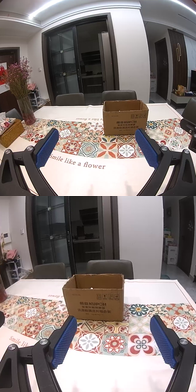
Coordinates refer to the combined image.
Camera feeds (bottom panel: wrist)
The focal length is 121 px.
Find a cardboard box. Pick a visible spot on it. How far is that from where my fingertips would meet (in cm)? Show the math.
Where the fingertips would meet: at (114, 317), depth ≈ 12.9 cm
Cardboard box: at (93, 296), depth ≈ 43.0 cm
Forward = object depth - fingertip depth = 43.0 - 12.9 = 30.1 cm
Right of the fingertips ≈ -7.1 cm
Down from the fingertips ≈ 0.7 cm
Distance = √(forward² + right² + down²) = √(30.1² + (-7.1)² + 0.7²) = 30.9 cm
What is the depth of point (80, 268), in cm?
329.4
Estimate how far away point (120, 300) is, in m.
0.429
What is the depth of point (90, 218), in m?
3.310
